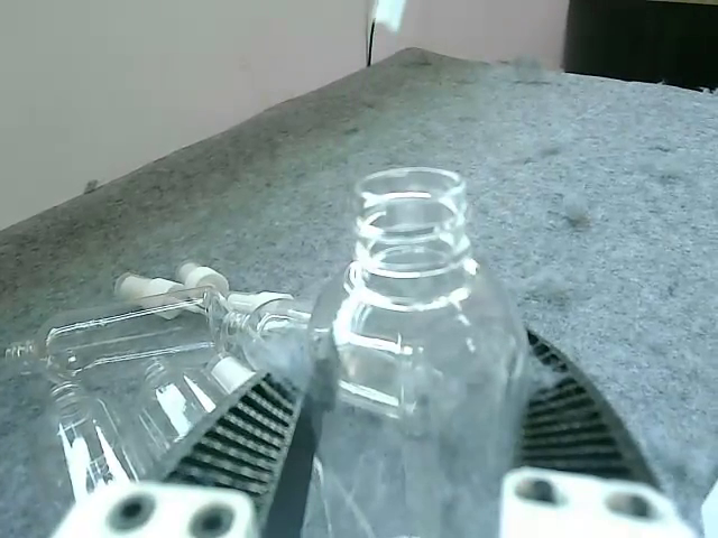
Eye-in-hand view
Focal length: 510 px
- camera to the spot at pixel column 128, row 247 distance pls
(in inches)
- That's 15.0 inches.
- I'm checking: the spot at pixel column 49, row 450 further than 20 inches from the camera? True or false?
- False
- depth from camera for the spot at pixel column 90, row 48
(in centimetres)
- The depth is 41.9 centimetres.
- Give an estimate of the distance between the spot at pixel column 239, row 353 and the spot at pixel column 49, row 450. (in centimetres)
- The distance is about 9.9 centimetres.
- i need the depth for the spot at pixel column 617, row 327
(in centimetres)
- Estimated at 27.4 centimetres.
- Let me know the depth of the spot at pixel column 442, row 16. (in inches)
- Maybe 29.5 inches.
